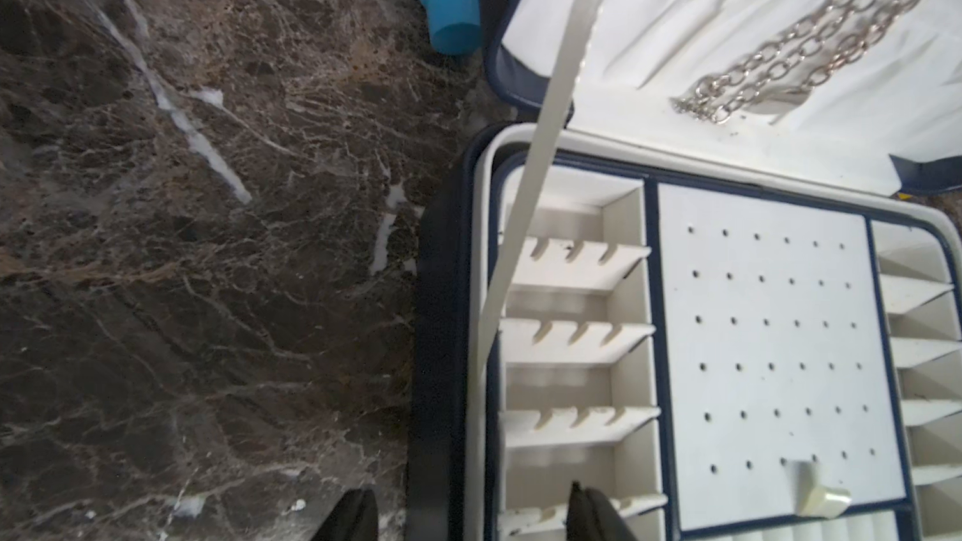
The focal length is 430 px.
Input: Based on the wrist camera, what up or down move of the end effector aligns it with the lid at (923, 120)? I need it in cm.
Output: up: 5.9
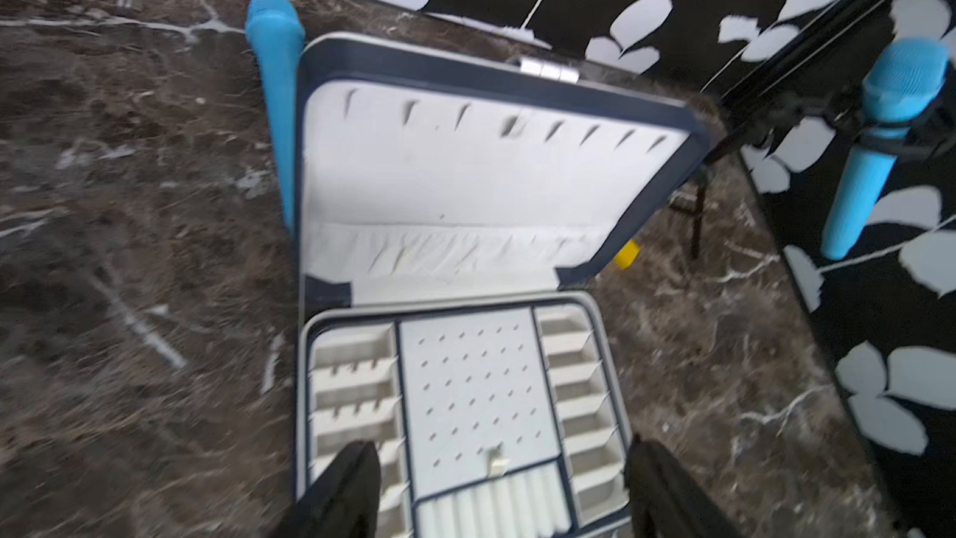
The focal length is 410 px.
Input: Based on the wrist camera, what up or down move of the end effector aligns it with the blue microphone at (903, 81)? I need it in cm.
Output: up: 3.8
